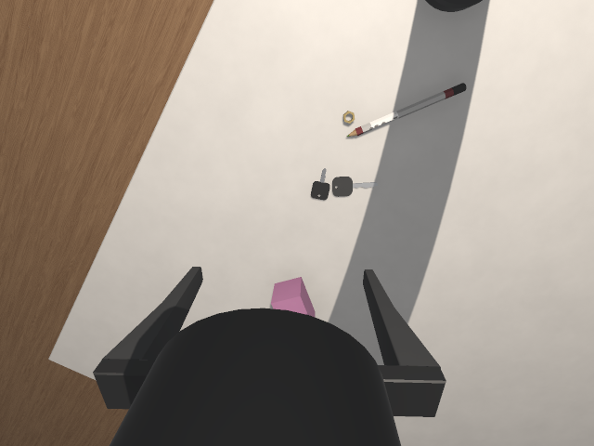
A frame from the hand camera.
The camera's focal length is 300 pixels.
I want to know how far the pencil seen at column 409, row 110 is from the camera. 35.8 centimetres
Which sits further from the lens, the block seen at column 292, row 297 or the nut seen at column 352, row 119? the block
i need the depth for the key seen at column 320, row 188 40.9 centimetres
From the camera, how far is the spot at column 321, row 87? 36.1 centimetres
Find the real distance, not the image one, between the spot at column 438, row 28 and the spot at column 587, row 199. 30.5 centimetres
